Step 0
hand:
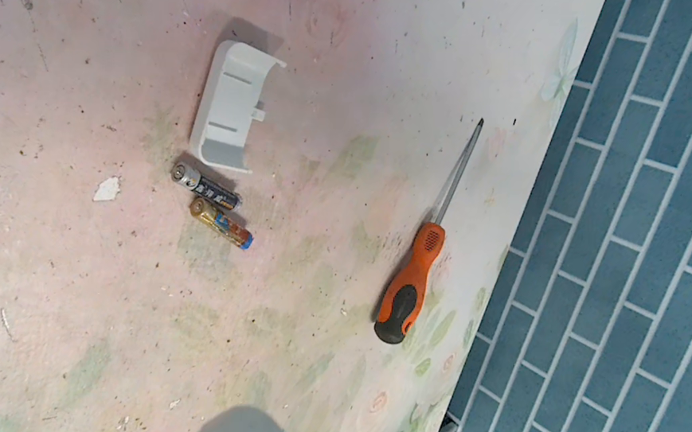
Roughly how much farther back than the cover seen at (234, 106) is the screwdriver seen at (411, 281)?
7.2 inches
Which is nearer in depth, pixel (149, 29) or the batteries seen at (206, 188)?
Pixel (149, 29)
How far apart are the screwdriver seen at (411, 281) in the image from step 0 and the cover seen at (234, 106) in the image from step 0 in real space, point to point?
9.3 inches
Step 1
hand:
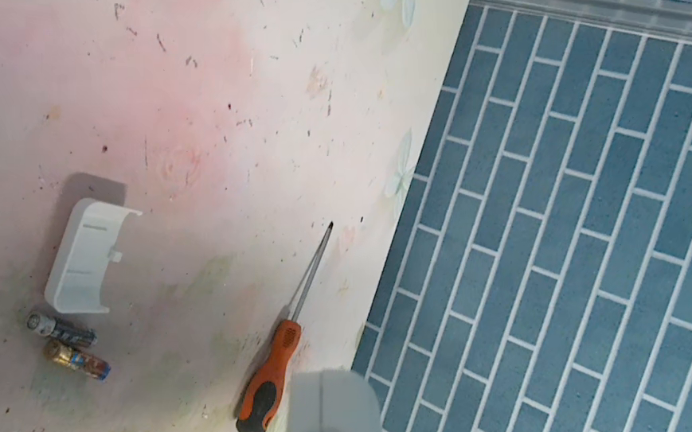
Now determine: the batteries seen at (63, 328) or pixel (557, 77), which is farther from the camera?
Pixel (557, 77)
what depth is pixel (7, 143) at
8.9 inches
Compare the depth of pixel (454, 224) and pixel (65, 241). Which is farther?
Pixel (454, 224)
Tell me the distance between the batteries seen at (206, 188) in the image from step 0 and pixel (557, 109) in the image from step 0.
19.5 inches
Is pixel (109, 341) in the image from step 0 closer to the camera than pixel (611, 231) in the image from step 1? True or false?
True
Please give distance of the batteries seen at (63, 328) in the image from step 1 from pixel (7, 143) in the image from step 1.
3.7 inches
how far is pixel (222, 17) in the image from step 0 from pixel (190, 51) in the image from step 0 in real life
0.8 inches
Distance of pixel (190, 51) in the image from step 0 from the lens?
9.3 inches
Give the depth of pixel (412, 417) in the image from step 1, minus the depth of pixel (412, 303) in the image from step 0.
12.4 inches
